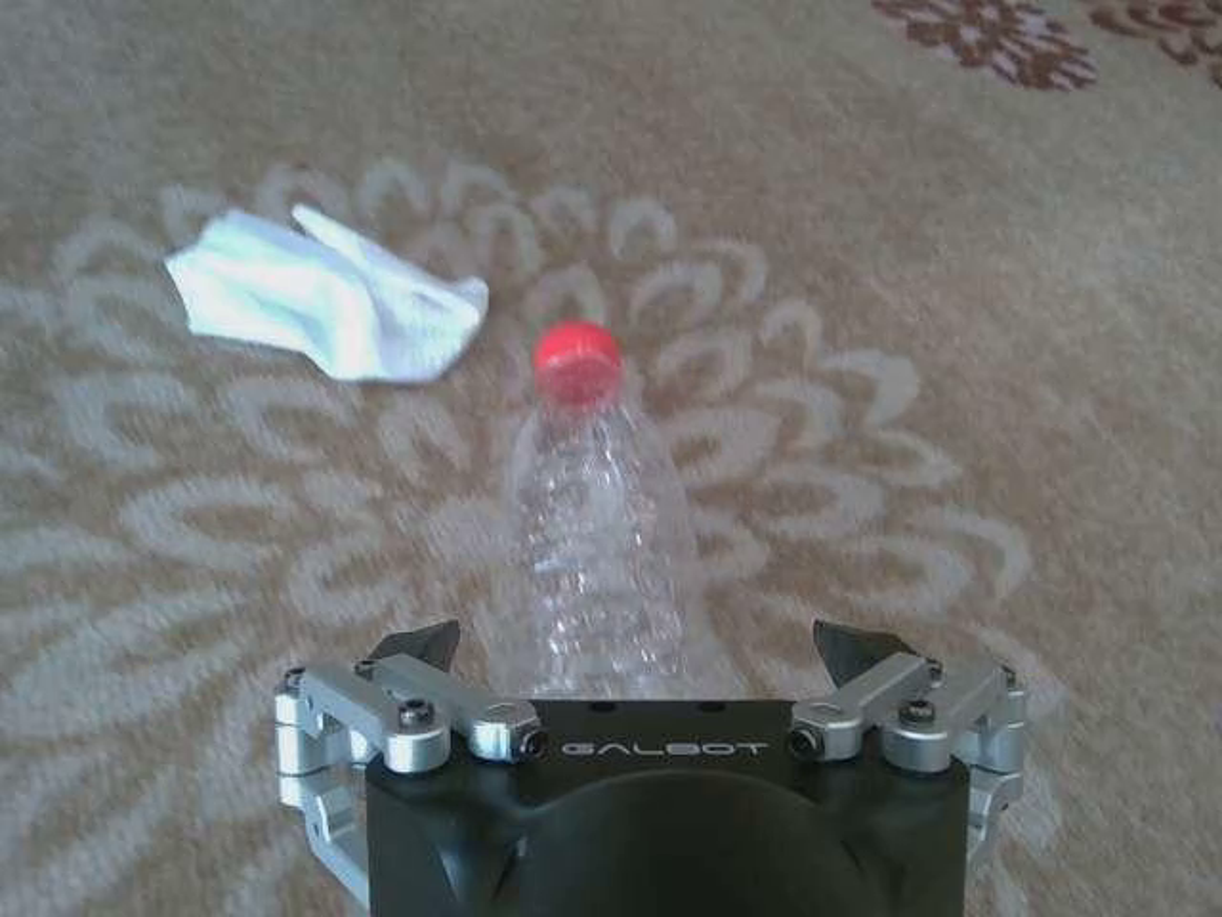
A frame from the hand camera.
- the white paper scrap at column 327, row 308 depth estimate (centimeters): 28.3
- the white paper scrap at column 327, row 308 aperture needed (centimeters): 5.5
- length (the white paper scrap at column 327, row 308) (centimeters): 11.4
